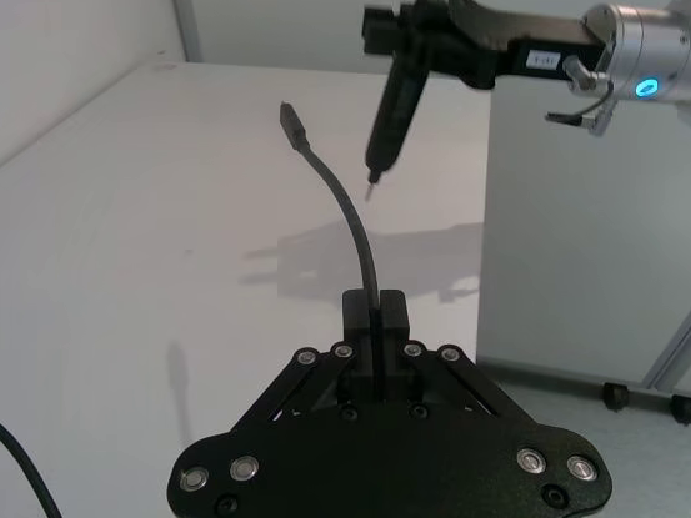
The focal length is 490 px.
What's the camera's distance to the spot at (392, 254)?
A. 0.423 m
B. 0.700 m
A
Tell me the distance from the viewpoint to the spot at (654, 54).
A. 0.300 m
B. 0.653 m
A
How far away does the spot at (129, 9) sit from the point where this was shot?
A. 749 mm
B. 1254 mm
A
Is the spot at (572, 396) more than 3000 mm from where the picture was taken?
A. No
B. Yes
A
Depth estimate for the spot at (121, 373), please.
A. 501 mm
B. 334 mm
B
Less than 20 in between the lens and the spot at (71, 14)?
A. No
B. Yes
A
